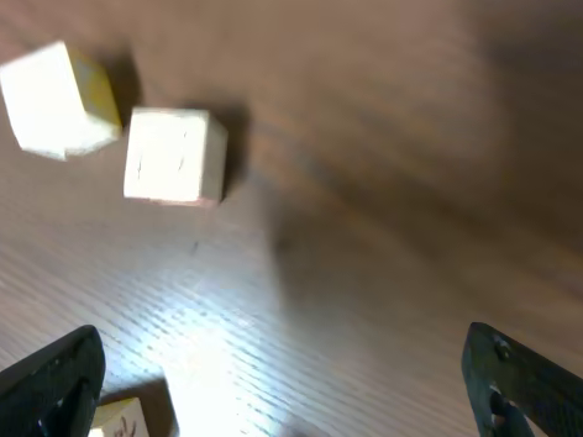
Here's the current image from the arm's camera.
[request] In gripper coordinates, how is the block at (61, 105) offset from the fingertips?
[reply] Go 8.2 cm to the left, 4.5 cm up and 8.3 cm forward.
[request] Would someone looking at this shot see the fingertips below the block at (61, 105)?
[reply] Yes.
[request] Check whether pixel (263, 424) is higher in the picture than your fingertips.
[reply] No.
